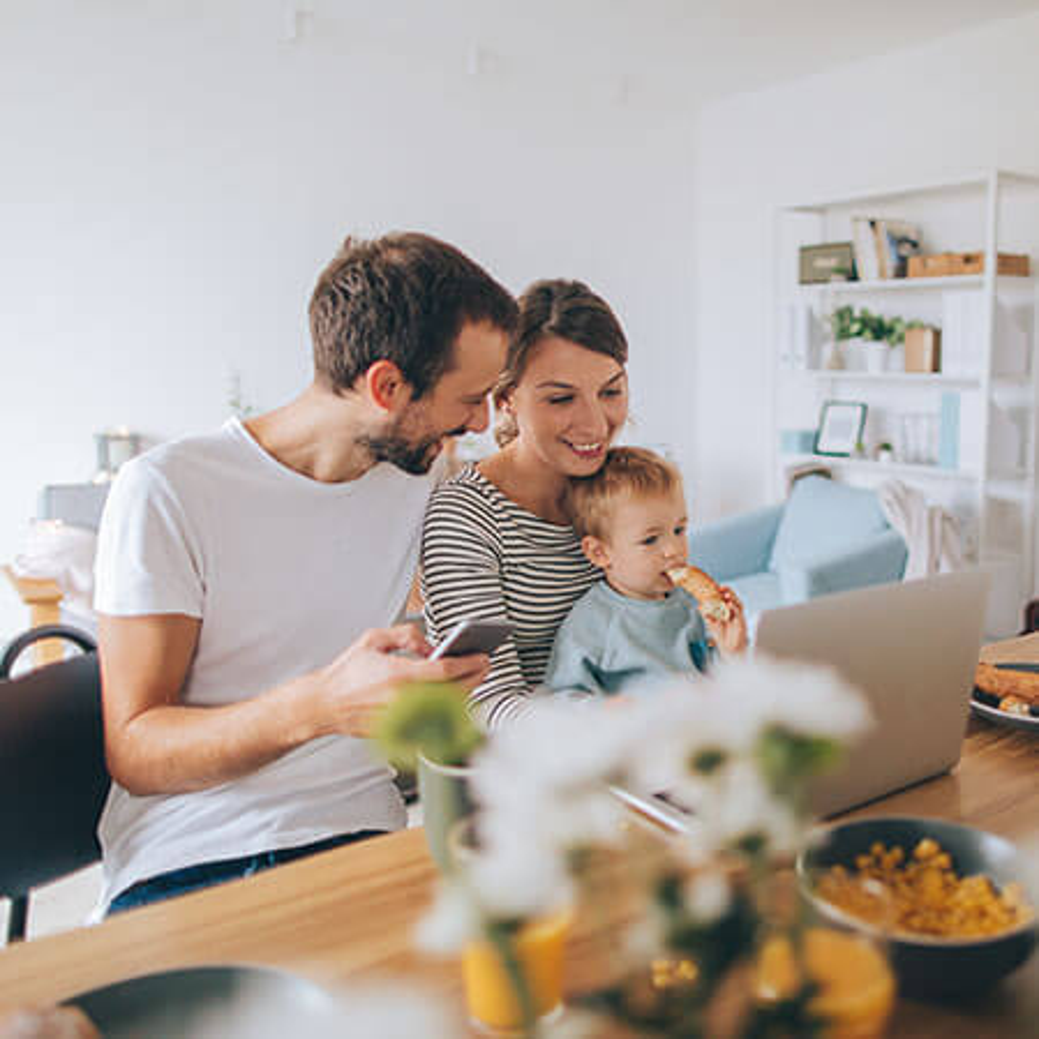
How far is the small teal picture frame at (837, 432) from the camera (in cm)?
523.0
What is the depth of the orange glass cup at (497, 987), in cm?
65.9
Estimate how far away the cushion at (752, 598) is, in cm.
437.9
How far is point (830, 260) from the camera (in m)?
5.004
